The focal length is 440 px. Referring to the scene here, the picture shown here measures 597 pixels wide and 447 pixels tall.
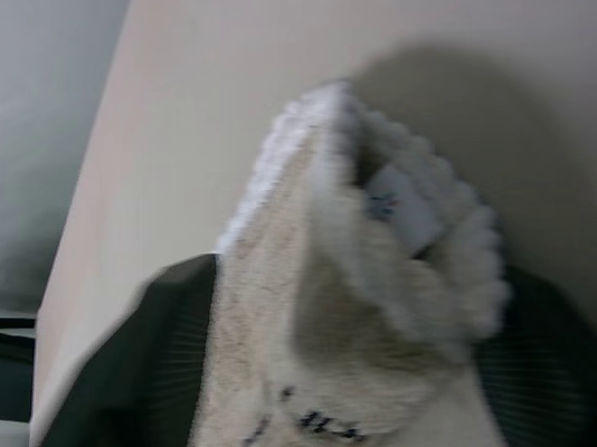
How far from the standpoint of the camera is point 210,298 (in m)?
0.088

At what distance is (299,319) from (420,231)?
0.110ft

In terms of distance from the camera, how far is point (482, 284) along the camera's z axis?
0.243 ft

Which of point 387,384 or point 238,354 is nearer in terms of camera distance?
point 387,384

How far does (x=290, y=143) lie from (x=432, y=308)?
2.57 inches

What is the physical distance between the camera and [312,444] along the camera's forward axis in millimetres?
105

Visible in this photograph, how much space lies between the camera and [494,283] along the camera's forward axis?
7.4cm

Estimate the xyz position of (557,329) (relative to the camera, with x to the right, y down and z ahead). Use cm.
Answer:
(4.0, 1.6, 6.9)

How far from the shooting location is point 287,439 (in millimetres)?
110

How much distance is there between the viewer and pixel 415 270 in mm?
75

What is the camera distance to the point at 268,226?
129 mm

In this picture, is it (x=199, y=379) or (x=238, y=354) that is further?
(x=238, y=354)

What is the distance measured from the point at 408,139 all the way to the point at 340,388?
56mm

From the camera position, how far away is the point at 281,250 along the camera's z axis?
12.0cm

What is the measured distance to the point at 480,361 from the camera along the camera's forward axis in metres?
0.074

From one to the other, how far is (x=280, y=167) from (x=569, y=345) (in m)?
0.082

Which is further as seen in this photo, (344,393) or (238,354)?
(238,354)

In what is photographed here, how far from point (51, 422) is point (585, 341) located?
0.260 feet

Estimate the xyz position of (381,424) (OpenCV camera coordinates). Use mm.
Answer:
(17, 41, 90)

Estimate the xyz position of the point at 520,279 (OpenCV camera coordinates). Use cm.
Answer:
(3.6, 0.9, 7.3)

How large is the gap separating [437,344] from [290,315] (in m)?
0.038
